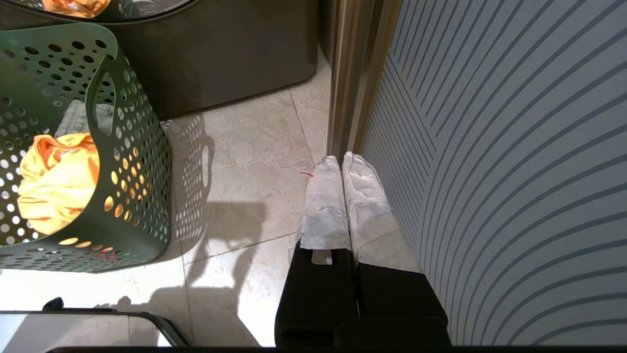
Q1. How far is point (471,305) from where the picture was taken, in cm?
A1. 29.1

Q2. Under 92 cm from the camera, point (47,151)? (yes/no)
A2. yes

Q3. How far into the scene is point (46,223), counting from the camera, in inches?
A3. 21.8

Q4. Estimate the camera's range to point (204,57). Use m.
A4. 0.671

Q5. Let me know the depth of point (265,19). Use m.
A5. 0.644

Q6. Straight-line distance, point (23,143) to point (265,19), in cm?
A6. 52.6

